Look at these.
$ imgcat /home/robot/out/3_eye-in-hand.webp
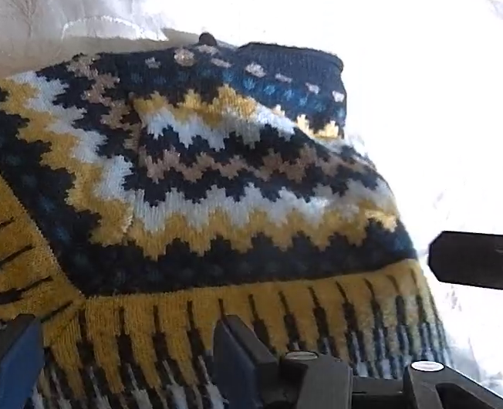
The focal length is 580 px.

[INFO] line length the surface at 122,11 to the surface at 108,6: 8 millimeters
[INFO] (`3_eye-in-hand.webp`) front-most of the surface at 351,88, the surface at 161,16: the surface at 161,16
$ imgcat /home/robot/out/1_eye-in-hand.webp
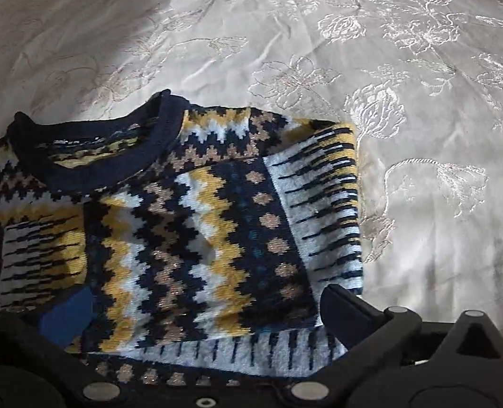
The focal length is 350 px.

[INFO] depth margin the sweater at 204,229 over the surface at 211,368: 47 millimeters
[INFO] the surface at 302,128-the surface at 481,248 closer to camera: the surface at 481,248
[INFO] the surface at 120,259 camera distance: 227 millimeters
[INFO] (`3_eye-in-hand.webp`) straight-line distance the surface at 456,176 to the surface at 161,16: 215 millimeters
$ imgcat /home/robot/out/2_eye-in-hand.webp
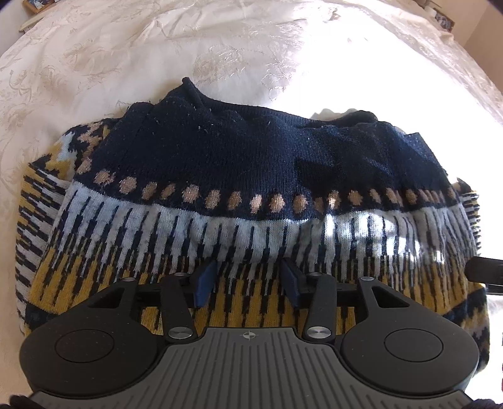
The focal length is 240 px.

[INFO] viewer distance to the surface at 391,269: 133 millimeters
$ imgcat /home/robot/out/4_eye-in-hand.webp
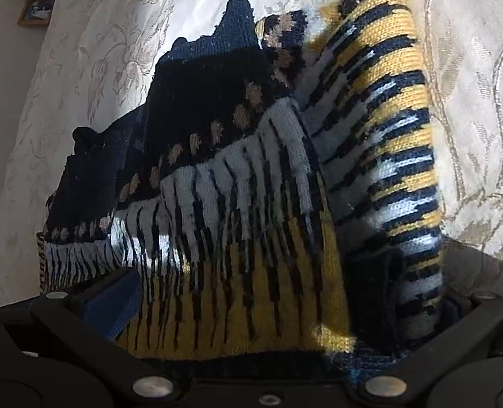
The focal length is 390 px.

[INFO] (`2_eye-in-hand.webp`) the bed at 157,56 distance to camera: 179 millimeters
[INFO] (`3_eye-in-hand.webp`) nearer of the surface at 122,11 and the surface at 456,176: the surface at 122,11
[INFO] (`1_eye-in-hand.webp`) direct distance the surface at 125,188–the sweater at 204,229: 79 millimeters
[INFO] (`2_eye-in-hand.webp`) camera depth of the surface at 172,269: 125 millimeters
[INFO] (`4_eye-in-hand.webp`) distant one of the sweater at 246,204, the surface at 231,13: the surface at 231,13
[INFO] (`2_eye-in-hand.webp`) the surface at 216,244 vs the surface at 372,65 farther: the surface at 372,65
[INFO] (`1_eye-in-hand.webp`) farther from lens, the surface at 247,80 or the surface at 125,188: the surface at 247,80
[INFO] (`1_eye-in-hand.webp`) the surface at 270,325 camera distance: 186 millimeters
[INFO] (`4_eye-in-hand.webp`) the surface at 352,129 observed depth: 120 millimeters
